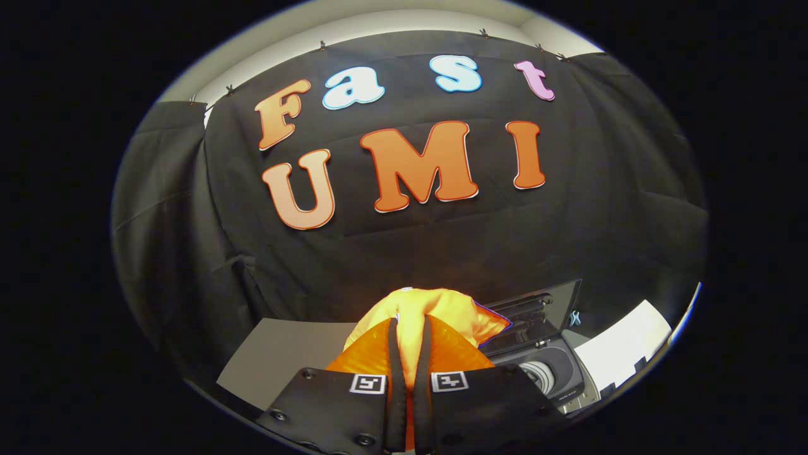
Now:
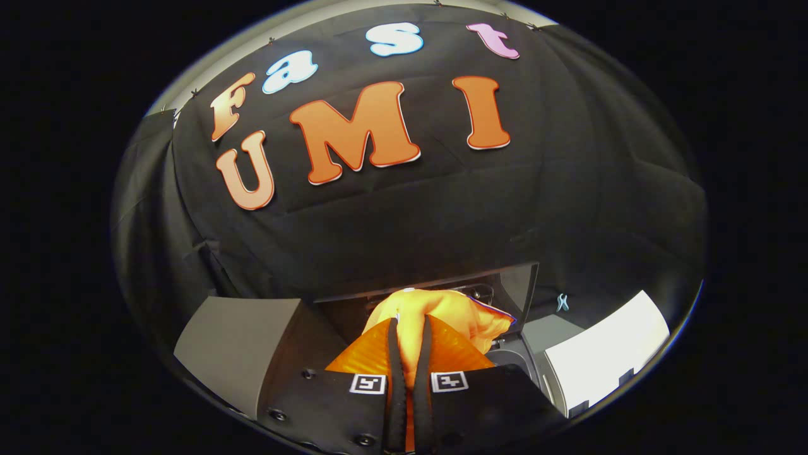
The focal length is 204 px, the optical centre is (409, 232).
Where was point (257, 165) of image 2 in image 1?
[317, 184]
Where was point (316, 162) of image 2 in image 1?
[385, 191]
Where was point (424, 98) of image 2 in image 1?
[483, 139]
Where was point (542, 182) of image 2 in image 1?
[565, 216]
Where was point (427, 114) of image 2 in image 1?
[486, 156]
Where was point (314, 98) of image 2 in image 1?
[385, 125]
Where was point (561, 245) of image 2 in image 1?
[574, 268]
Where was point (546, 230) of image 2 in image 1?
[564, 256]
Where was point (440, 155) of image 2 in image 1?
[491, 193]
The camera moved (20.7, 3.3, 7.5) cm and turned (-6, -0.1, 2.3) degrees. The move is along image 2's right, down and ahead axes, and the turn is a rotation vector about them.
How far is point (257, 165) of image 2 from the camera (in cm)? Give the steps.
Same point in image 1: (317, 184)
Lens distortion: too large to triangulate
Depth by eye ≈ 54.5 cm
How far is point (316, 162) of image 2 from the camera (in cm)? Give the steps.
Same point in image 1: (385, 191)
Lens distortion: too large to triangulate
Depth by eye ≈ 57.5 cm
